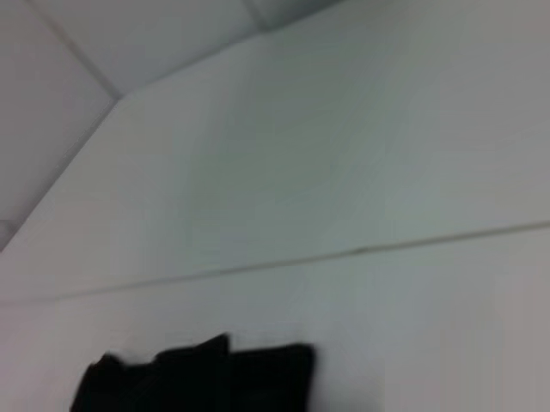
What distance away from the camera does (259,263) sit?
19.63 inches

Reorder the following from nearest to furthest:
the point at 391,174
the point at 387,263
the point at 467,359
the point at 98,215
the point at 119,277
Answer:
the point at 467,359, the point at 387,263, the point at 391,174, the point at 119,277, the point at 98,215

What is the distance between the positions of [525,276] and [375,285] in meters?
0.107

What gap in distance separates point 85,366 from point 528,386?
16.39 inches

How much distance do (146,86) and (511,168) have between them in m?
0.885

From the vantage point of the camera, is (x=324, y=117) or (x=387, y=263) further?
(x=324, y=117)

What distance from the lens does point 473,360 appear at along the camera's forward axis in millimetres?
321

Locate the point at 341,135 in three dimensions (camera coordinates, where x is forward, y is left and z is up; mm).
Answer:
(584, -69, 82)

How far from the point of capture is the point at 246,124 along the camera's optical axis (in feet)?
2.414

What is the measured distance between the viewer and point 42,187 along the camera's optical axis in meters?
1.011

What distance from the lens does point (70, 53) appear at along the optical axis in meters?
1.077

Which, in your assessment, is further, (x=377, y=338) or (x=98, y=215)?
(x=98, y=215)

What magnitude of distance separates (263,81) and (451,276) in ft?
1.727

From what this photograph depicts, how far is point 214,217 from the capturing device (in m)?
0.604

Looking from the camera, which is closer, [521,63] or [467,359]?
[467,359]

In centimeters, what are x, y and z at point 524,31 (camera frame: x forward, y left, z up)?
(53.9, -25.1, 18.1)

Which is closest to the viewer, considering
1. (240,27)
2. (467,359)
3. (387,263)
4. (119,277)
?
(467,359)

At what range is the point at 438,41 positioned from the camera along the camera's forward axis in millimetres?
616

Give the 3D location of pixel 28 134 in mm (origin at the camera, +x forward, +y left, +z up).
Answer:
(995, 476, 139)

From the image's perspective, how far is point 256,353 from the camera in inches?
16.19

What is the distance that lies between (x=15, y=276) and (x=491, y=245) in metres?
0.701

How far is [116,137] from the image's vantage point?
3.292ft

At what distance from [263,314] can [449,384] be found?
0.572 feet
